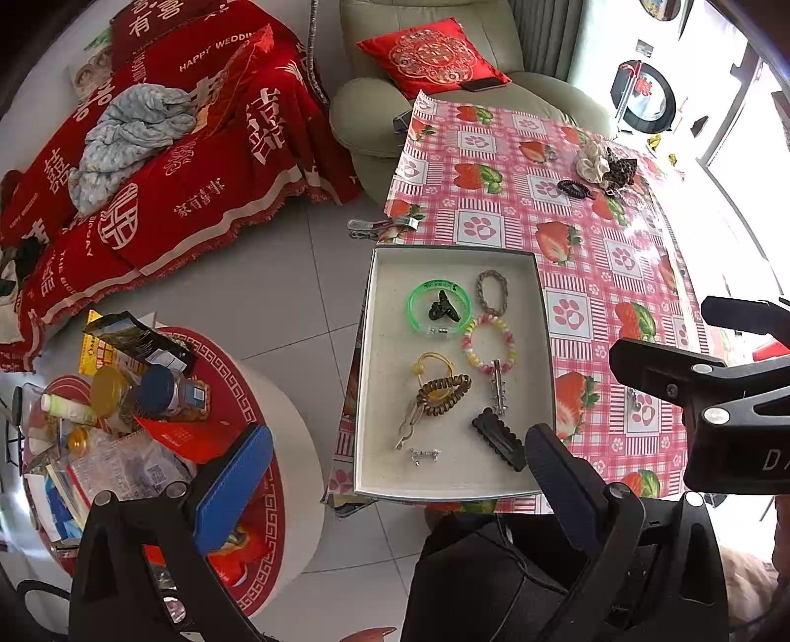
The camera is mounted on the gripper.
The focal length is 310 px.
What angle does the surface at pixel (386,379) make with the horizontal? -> 1 deg
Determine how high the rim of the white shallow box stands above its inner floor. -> 2.1 cm
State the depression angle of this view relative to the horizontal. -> 66 deg
